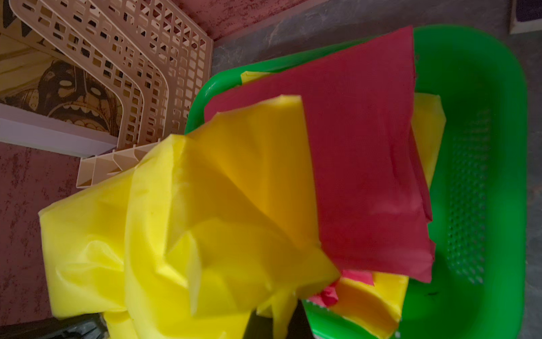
<question>Which is closer to where the photo was taken from, pixel column 455, row 84 or pixel column 118, row 96? Tell me briefly.</question>
<answer>Should be pixel column 455, row 84.</answer>
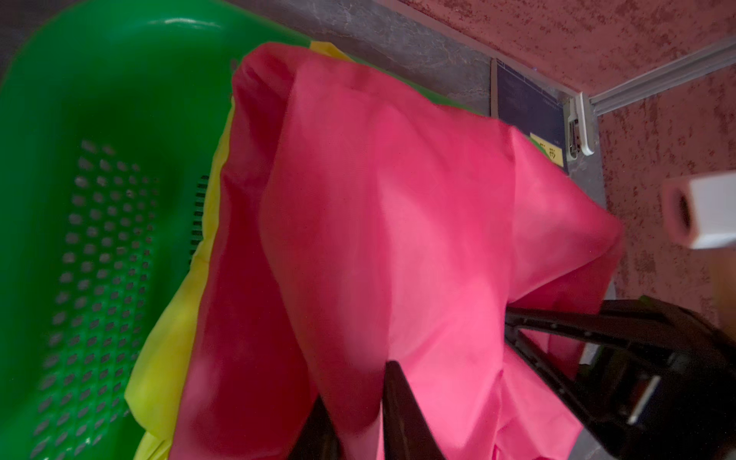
<question>Which is closer to where the photo was taken from, pixel column 583, row 394 or pixel column 79, row 358? Tell me briefly.</question>
<answer>Should be pixel column 79, row 358.</answer>
